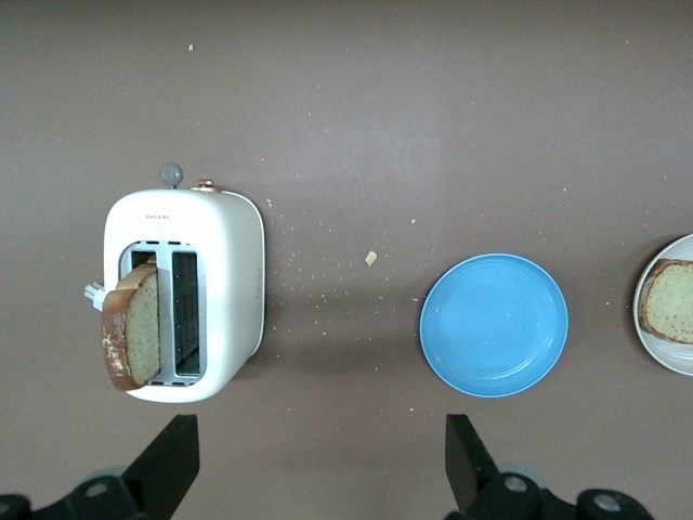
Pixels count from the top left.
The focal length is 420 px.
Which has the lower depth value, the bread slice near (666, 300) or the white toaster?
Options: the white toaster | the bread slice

the white toaster

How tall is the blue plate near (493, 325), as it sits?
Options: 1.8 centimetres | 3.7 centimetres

1.8 centimetres

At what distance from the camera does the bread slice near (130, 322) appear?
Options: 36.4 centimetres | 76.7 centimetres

36.4 centimetres

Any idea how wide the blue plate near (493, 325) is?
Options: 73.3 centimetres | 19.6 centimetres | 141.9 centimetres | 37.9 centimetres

19.6 centimetres

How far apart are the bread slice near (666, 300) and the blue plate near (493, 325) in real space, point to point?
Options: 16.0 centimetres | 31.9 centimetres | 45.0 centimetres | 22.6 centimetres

22.6 centimetres

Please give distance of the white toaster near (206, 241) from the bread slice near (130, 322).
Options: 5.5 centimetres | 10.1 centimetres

10.1 centimetres

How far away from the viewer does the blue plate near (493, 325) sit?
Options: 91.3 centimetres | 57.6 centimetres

57.6 centimetres

